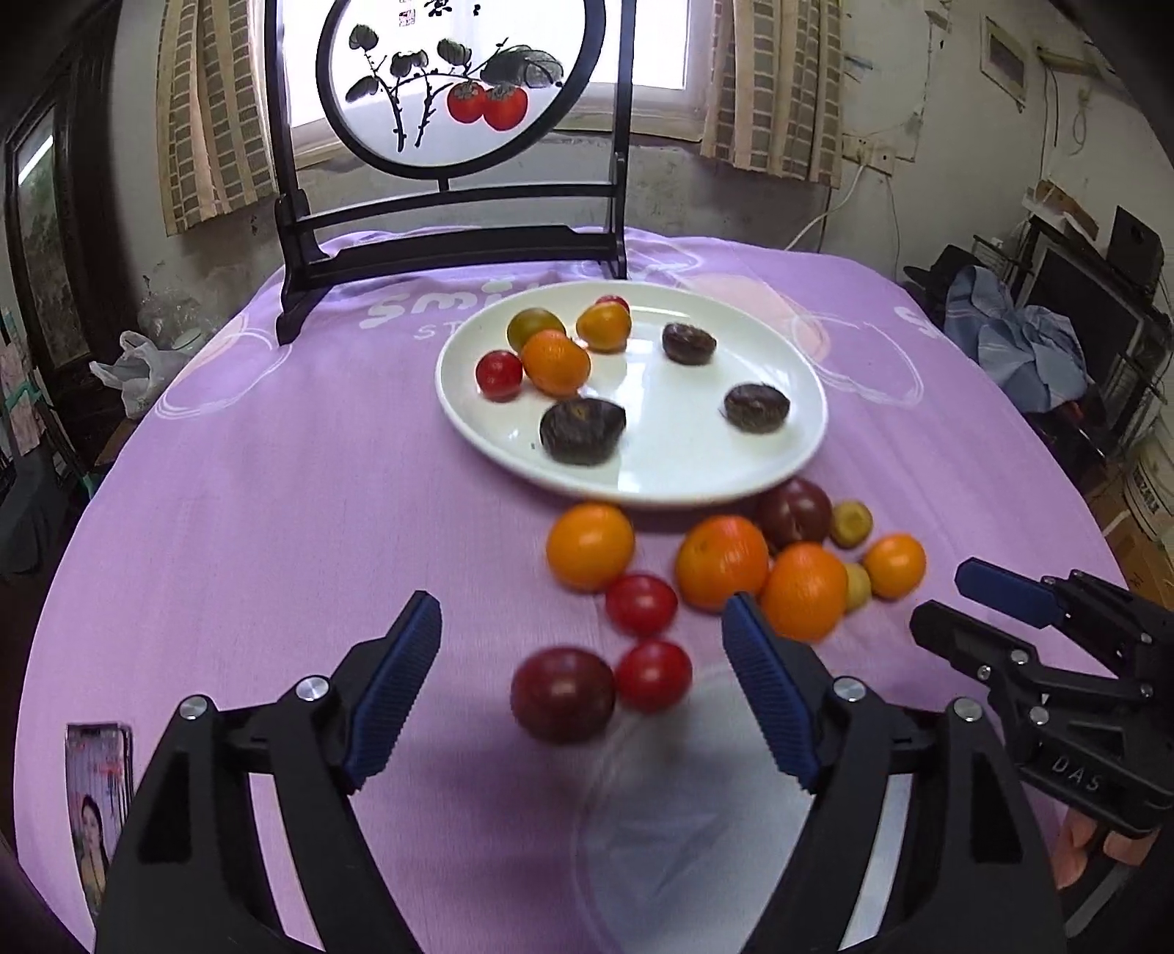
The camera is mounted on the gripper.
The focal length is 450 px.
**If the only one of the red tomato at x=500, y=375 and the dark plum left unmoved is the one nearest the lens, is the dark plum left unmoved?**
Yes

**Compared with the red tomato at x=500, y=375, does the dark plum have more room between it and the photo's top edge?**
Yes

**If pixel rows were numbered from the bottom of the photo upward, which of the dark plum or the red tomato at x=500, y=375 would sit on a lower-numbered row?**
The dark plum

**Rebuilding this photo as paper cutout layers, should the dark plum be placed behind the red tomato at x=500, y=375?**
No

